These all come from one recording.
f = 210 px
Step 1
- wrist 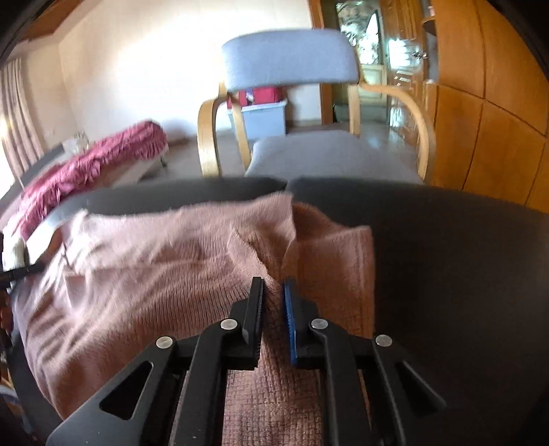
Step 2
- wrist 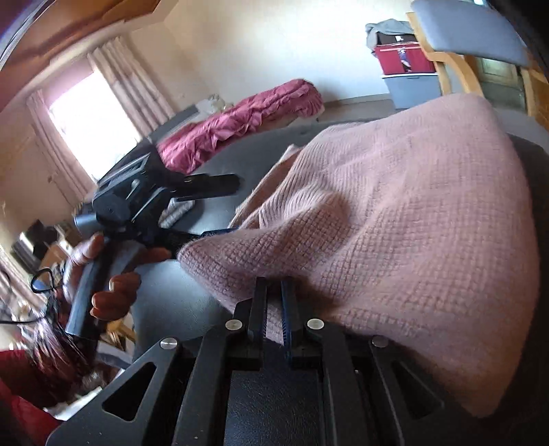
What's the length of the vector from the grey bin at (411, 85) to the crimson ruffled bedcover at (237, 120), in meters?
Close to 1.562 metres.
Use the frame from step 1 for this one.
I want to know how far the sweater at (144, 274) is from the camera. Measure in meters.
0.137 metres, roughly.
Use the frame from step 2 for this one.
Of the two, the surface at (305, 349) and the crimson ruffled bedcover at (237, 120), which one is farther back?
The crimson ruffled bedcover at (237, 120) sits farther back.
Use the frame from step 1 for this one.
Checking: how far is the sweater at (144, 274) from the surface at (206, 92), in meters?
About 2.451 metres, straight-line.
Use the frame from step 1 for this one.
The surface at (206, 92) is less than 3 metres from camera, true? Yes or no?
yes
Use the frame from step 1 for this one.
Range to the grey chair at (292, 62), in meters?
Around 0.521 metres.
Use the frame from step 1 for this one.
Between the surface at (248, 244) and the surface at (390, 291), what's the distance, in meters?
That's roughly 0.120 metres.
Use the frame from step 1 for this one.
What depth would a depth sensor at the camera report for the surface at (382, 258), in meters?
Somewhere near 0.171 metres.
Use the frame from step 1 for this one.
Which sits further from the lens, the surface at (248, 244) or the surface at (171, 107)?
the surface at (171, 107)
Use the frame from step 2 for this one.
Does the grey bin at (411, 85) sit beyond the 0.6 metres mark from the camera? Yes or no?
yes
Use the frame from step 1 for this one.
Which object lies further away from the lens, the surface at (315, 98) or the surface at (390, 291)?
The surface at (315, 98) is further.
